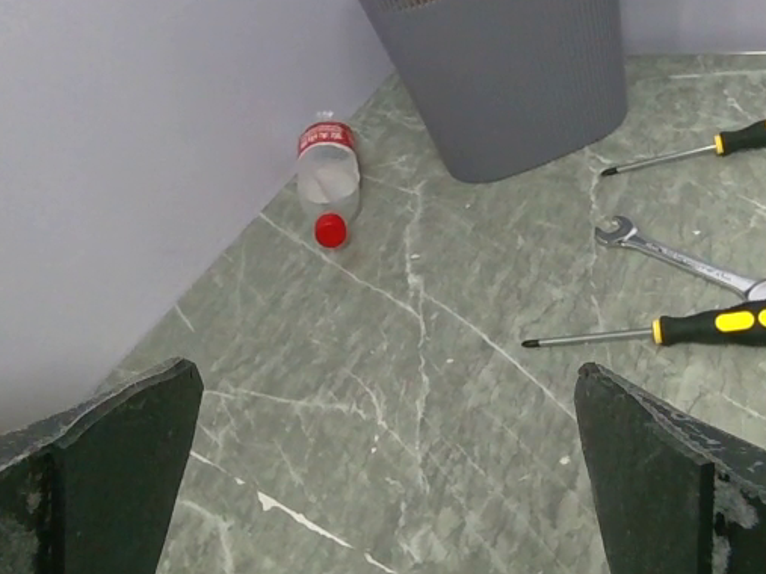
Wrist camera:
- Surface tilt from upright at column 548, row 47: 3 deg
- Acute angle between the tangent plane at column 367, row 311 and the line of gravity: 90 deg
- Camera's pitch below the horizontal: 40 deg
